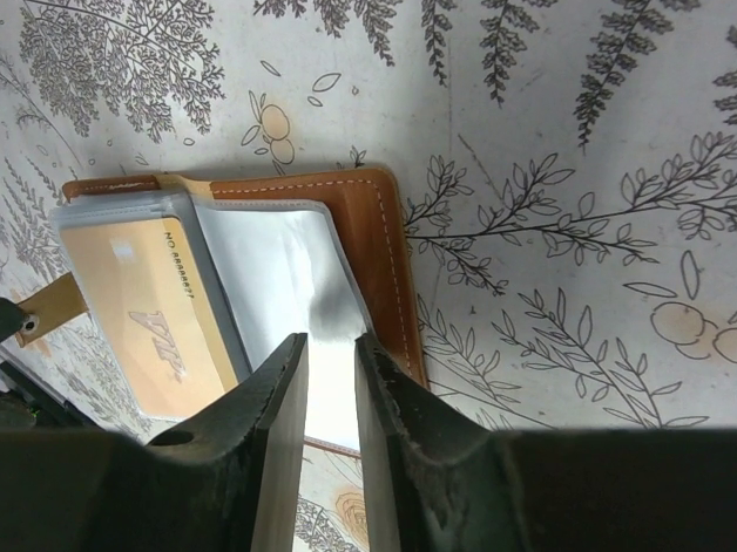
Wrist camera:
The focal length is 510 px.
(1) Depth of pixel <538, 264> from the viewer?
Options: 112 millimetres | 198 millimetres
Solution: 112 millimetres
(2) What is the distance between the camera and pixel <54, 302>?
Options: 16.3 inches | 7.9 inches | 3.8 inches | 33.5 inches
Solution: 7.9 inches
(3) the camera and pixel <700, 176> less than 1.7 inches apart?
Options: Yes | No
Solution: No
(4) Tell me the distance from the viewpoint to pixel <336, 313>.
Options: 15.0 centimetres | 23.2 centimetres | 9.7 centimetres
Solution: 15.0 centimetres
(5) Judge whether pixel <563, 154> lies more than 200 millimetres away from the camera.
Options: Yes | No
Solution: No
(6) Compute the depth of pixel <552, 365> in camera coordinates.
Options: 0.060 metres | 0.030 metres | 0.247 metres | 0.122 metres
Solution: 0.122 metres
